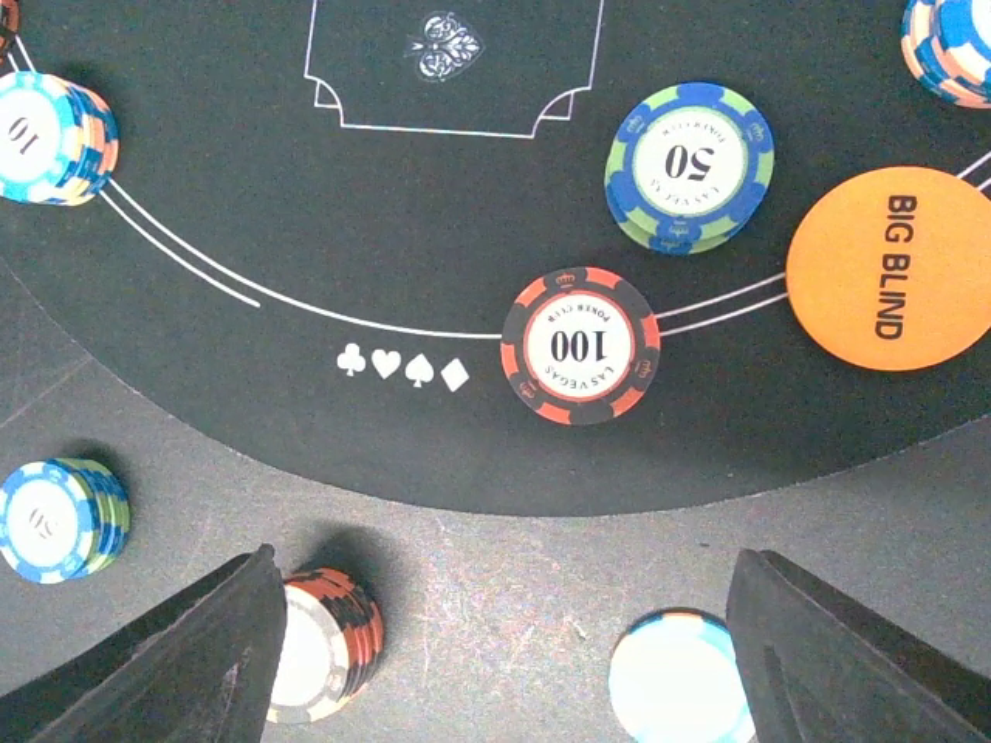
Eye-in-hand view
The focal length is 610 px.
If the end effector travels 7.8 centimetres straight along where it's pointed, does it stop short of the blue-white chip at x=675, y=688? Answer: No
Check whether the orange button lies right of the TCP. Answer: Yes
Is the gripper going to be short of the orange button even after moving 10 centimetres in the direction it points? Answer: No
left or right of the gripper, the blue-white chip at x=675, y=688? Reply in plain English. Answer: Going by the photo, right.
Does the hand have to go higher or lower in its camera image to point at the orange button? Reply in plain English. Answer: In the picture, up.
